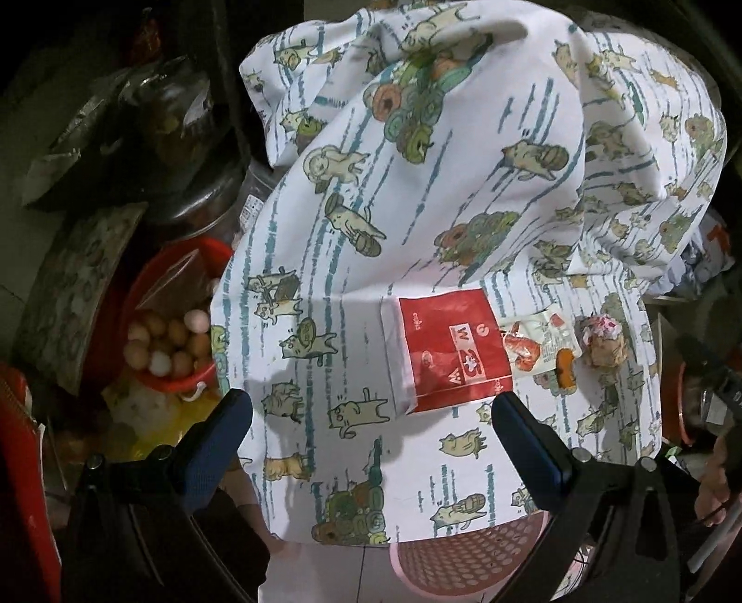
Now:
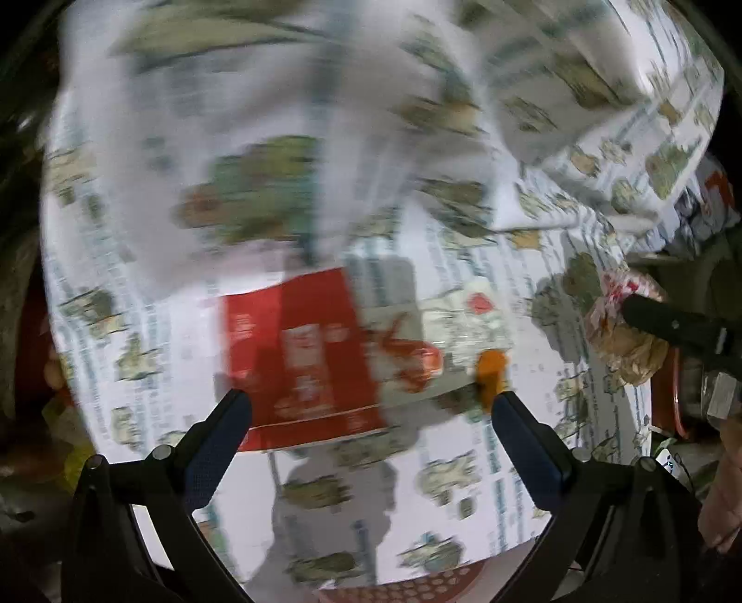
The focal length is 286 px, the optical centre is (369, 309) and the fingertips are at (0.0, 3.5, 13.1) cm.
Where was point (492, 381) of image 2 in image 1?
[565, 369]
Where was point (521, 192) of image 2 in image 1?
[580, 249]
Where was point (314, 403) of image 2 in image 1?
[474, 373]
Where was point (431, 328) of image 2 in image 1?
[534, 332]
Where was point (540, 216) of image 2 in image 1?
[590, 265]
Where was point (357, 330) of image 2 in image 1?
[495, 329]
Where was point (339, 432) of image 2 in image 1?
[489, 393]
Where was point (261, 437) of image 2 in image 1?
[434, 399]
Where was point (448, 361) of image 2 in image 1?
[543, 353]
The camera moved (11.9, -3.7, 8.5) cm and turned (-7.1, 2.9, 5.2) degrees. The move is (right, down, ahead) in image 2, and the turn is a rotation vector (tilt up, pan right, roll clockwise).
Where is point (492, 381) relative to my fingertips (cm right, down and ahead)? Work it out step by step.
Same point in image 1: (565, 369)
Lens distortion: too large to triangulate
Estimated depth ~ 18.0 cm
Right of the camera ~ 8.5 cm
Down from the camera ~ 5.0 cm
From the fingertips = (right, down, depth) - fingertips = (8.5, 5.0, 18.0) - (0.0, 3.5, 13.1) = (8.5, 1.5, 4.9) cm
Between the fingers? no
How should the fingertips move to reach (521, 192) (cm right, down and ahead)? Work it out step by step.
Same point in image 1: (580, 249)
Lens distortion: too large to triangulate
Estimated depth ~ 19.9 cm
Right of the camera ~ 12.7 cm
Down from the camera ~ -9.8 cm
From the fingertips = (right, down, depth) - fingertips = (12.7, -9.8, 19.9) - (0.0, 3.5, 13.1) = (12.7, -13.3, 6.8) cm
Between the fingers? no
